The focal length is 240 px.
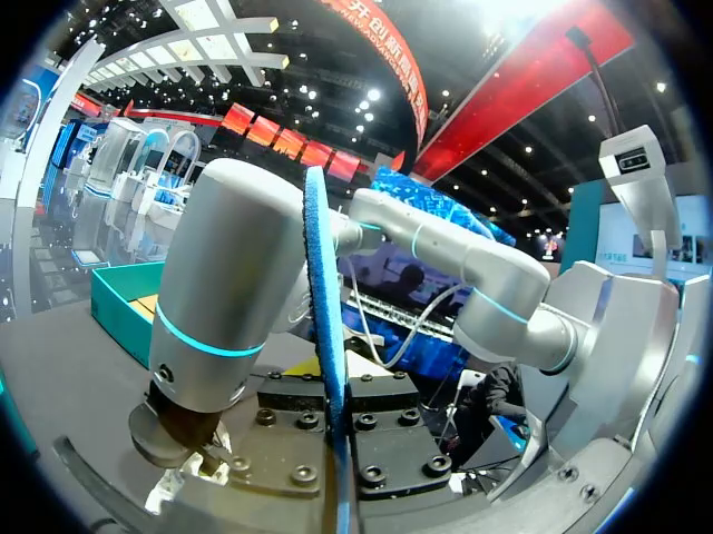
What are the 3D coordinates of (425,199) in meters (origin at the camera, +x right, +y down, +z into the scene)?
(0.782, -0.683, 2.261)

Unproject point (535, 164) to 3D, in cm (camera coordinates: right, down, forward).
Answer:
(418.9, -229.7, 366.9)

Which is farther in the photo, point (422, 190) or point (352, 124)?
point (352, 124)

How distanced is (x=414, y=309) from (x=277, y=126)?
6381mm

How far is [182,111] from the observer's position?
5.046 metres

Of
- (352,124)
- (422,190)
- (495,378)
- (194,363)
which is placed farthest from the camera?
(352,124)

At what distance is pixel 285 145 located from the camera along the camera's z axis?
603.1 cm

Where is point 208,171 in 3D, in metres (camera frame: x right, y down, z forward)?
(-0.083, -0.056, 0.114)

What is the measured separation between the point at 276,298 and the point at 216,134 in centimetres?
774.2

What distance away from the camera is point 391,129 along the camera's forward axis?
4.999 metres

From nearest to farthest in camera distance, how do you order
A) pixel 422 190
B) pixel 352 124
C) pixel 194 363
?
pixel 194 363 → pixel 422 190 → pixel 352 124

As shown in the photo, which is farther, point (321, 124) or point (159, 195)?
point (321, 124)

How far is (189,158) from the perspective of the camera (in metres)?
4.349

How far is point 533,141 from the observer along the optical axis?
3.197 metres

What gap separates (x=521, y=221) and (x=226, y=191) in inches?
308.16

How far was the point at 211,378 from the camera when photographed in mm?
131

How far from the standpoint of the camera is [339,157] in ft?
20.463

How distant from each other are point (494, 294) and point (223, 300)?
1.156 ft

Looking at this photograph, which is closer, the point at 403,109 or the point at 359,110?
the point at 403,109

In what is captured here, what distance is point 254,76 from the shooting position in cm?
385.8

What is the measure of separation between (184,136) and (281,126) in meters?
2.986

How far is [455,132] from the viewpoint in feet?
12.194

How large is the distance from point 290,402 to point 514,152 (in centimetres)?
590.7
